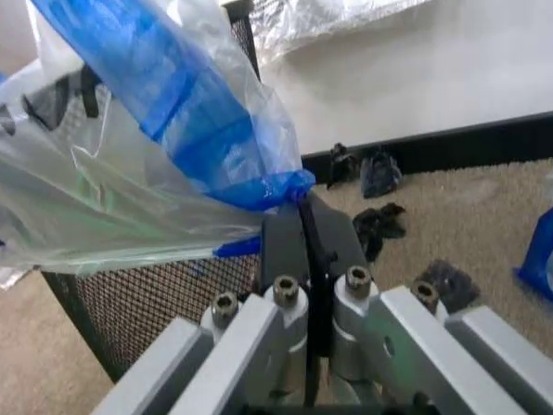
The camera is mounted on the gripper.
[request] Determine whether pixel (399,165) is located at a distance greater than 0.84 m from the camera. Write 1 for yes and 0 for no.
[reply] 0
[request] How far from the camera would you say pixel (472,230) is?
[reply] 0.371 m.
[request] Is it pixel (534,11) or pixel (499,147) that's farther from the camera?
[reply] Pixel (499,147).
